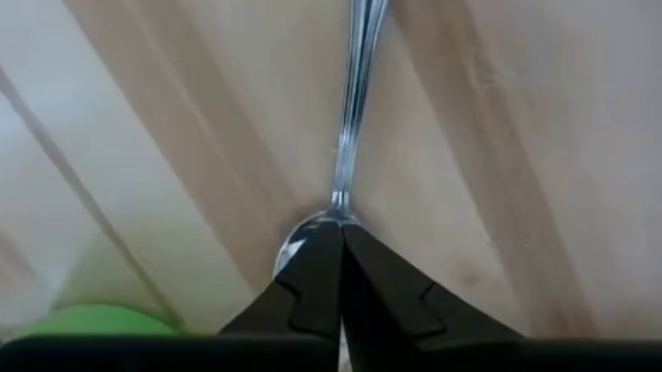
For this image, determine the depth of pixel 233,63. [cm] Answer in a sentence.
I'd say 14.2 centimetres.
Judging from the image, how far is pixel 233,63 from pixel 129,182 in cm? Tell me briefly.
About 6.3 centimetres.
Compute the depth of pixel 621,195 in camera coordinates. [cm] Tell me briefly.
About 14.7 centimetres.
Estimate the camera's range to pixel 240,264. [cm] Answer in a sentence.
It's about 17.7 centimetres away.
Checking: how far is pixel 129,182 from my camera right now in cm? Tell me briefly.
Close to 16.6 centimetres.
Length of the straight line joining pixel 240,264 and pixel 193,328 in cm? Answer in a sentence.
It's about 4.3 centimetres.
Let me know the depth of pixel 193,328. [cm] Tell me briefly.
Estimated at 19.6 centimetres.
